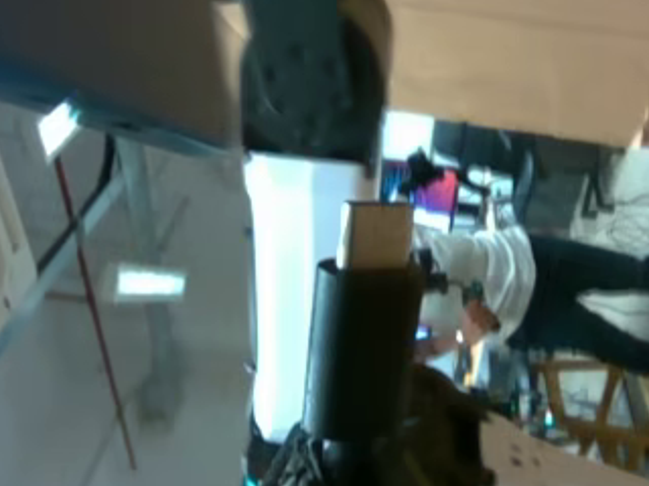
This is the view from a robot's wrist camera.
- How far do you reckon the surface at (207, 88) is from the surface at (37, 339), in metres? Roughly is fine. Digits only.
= 4.09
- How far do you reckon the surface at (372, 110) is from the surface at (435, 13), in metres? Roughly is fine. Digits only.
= 0.81
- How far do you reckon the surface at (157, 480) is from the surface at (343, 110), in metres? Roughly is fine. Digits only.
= 5.11
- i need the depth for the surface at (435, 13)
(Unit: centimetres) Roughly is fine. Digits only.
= 99
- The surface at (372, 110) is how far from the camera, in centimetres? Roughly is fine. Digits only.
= 26
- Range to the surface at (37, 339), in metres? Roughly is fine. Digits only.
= 3.83
